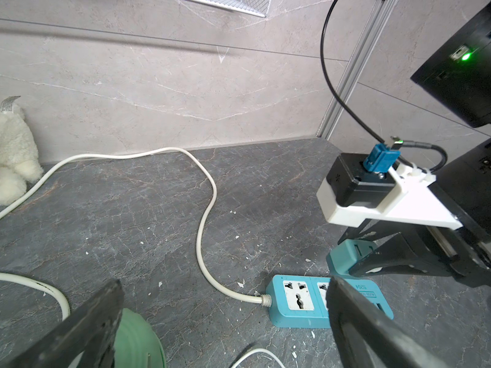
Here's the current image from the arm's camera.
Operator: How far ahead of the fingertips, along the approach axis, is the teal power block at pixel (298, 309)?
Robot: Roughly 9.6 cm.
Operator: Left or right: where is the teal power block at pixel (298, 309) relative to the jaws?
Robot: The teal power block at pixel (298, 309)? right.
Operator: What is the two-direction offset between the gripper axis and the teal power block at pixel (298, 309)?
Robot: Go 9.1 cm right and 16.8 cm down.
